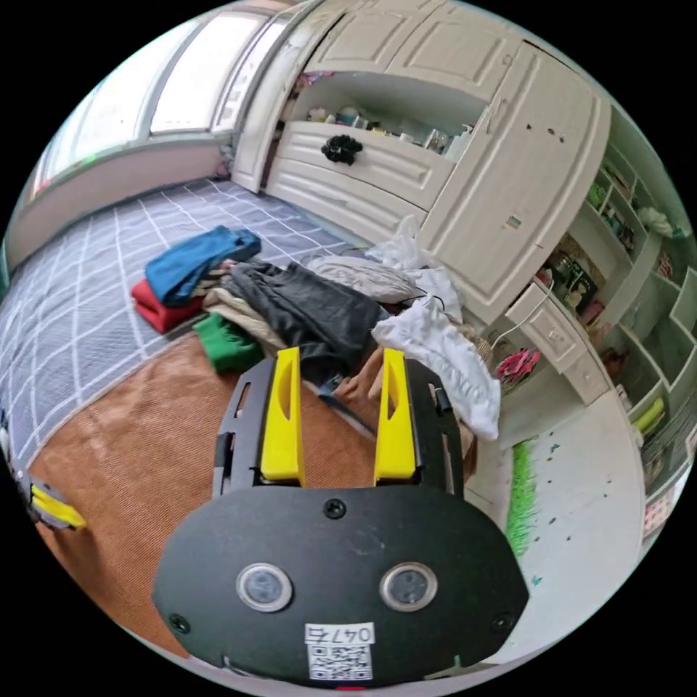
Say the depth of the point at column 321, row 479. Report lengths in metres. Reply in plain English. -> The range from the camera to the point at column 321, row 479 is 0.284 m.
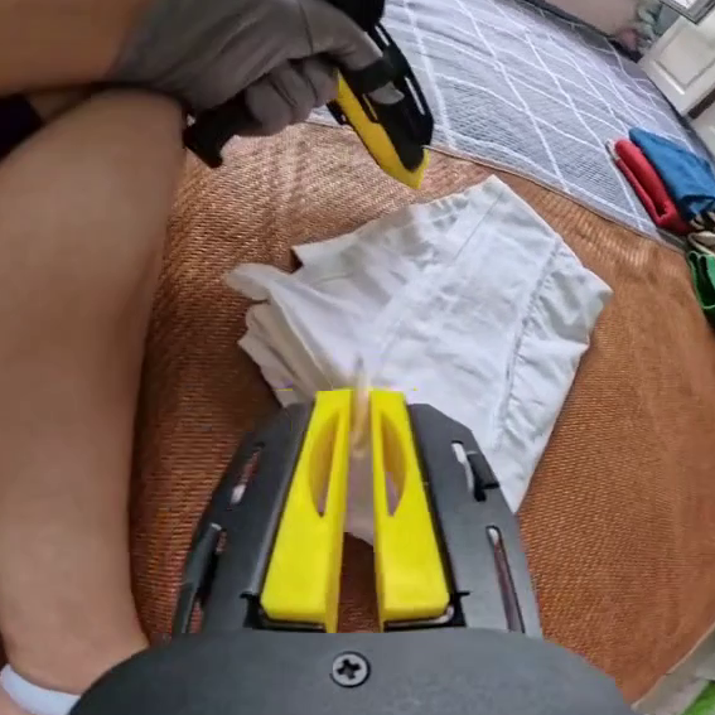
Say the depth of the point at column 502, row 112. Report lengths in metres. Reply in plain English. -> The range from the camera to the point at column 502, row 112 is 0.410 m.
